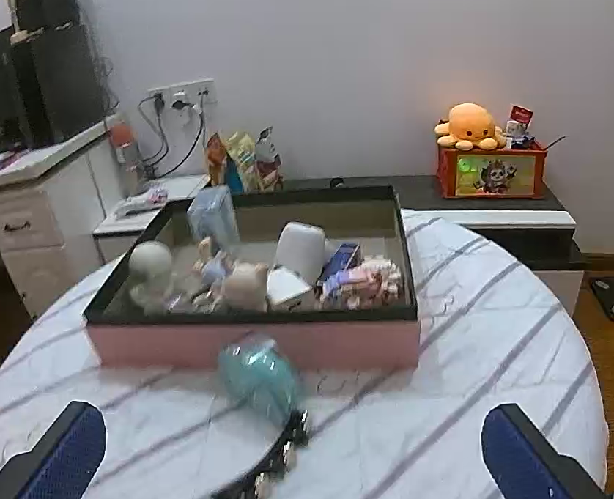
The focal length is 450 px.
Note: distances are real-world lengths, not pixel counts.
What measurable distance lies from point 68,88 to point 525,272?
1399 millimetres

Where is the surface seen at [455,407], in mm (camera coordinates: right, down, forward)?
(106, 110, 294)

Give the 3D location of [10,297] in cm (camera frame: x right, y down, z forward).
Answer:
(-145.2, 21.6, 186.8)

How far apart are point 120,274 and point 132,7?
51.62 inches

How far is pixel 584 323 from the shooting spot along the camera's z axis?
1.312 metres

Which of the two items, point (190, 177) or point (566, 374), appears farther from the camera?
point (190, 177)

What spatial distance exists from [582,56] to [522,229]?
68.3 cm

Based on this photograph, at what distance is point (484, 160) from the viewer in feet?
4.039

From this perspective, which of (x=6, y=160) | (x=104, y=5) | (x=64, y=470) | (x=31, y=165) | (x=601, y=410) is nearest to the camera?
(x=64, y=470)

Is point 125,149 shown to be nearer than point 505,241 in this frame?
No

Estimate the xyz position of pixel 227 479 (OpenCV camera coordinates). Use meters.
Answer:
(-0.051, 0.148, 0.263)

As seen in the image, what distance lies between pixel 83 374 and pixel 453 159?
1149 millimetres

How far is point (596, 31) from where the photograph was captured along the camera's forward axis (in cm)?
115.2

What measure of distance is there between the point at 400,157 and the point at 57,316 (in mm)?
1256

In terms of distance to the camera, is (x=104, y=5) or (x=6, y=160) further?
(x=104, y=5)

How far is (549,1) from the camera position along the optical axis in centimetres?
114.1

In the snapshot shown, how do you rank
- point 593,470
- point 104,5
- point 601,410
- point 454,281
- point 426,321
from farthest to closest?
point 104,5 > point 454,281 > point 426,321 > point 601,410 > point 593,470

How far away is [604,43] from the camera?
116.4 cm

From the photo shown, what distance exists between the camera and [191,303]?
41.1cm

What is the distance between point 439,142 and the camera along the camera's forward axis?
1.254m

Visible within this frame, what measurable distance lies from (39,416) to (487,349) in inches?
14.90

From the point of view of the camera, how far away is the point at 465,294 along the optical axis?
404 millimetres

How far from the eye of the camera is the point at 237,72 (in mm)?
1406
